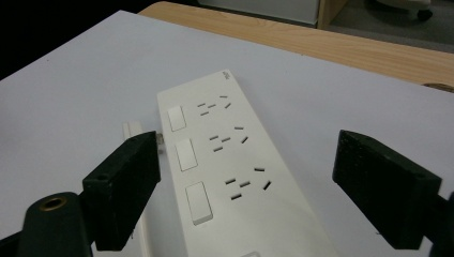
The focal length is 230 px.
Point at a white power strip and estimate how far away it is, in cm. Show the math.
Location: (247, 216)
Edges: (180, 212), (280, 156)
Span in pixels = √((280 - 180)² + (212 - 156)²) = 115 px
Real span ≈ 8.4 cm
Distance = focal length · real span / span in pixels = 230 · 8.4 / 115 = 16.8 cm
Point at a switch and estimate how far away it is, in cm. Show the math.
Location: (197, 199)
Edges: (192, 185), (203, 222)
Span in pixels = √((203 - 192)² + (222 - 185)²) = 39 px
Real span ≈ 2.8 cm
Distance = focal length · real span / span in pixels = 230 · 2.8 / 39 = 16.5 cm
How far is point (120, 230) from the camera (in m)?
0.068
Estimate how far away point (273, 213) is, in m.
0.152
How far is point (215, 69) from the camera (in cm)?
30.3
